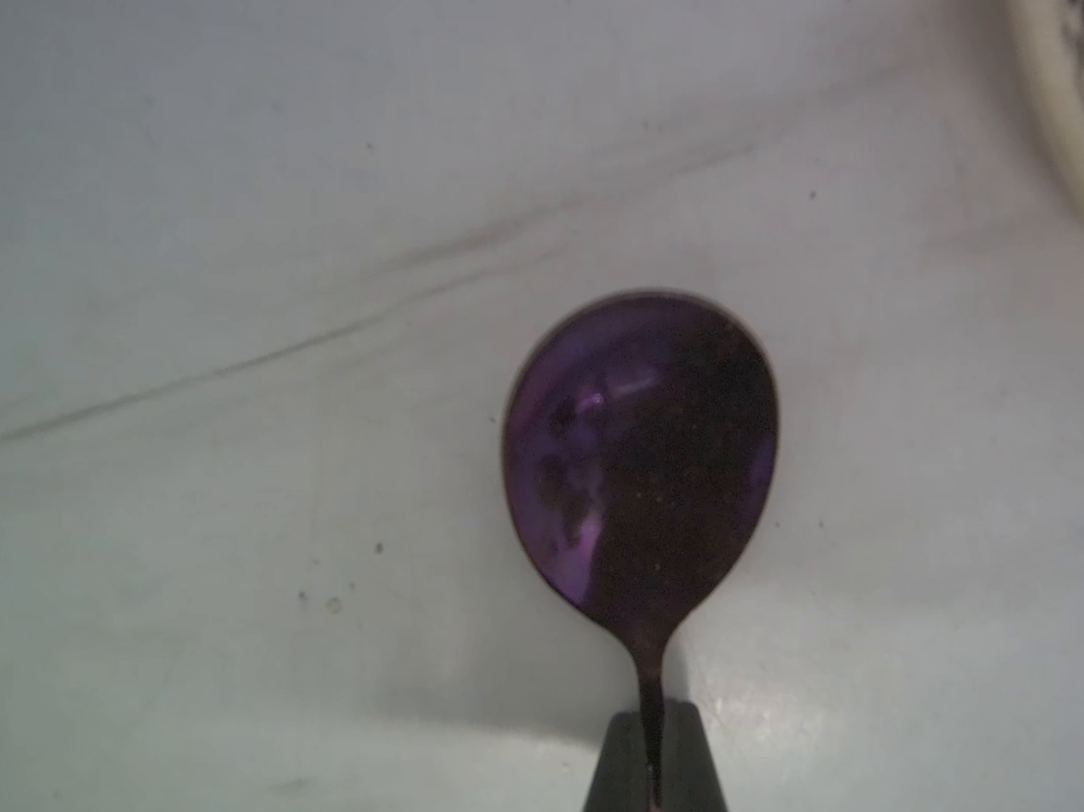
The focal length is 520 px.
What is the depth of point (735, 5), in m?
0.07
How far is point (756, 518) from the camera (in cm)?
8.7
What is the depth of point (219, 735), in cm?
9.0
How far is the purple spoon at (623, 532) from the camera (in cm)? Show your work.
True span ≈ 3.9 cm
Edges: (506, 492), (728, 569)
Span in the image = √((728 - 506)² + (569 - 492)²) = 235 px
Distance from the camera = focal length × true span / span in the image = 520 × 3.9 / 235 = 8.6 cm
